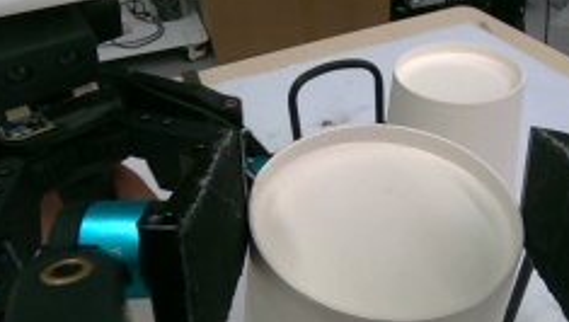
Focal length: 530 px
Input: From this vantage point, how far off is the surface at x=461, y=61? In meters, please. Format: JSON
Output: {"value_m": 0.229}
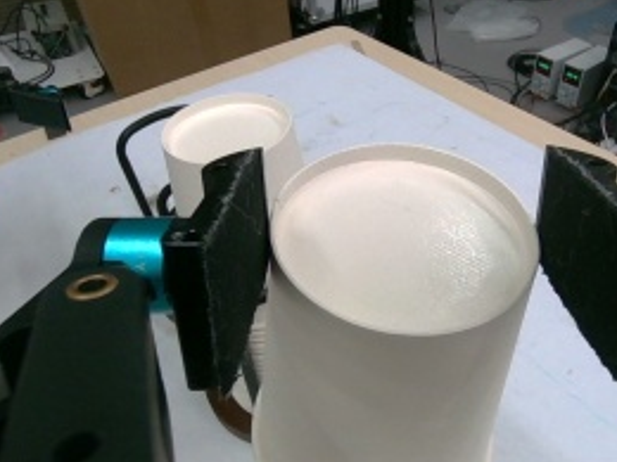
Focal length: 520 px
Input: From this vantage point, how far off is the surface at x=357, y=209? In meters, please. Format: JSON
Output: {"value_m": 0.108}
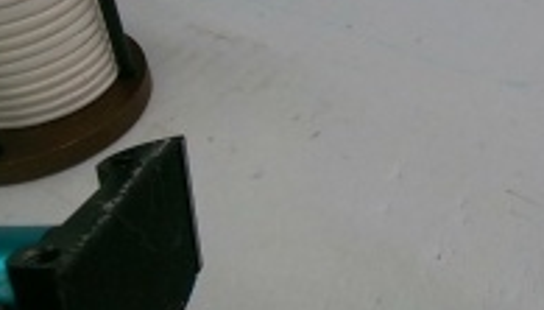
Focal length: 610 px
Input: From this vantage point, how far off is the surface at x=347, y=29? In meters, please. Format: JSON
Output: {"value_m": 0.321}
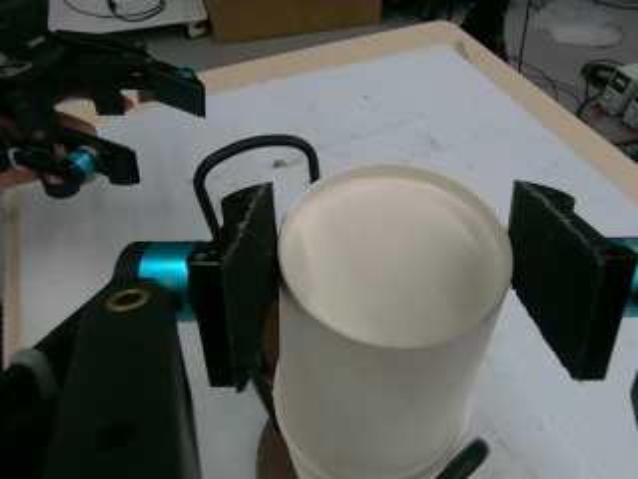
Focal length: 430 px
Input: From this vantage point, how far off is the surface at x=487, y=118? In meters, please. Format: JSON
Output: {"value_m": 0.459}
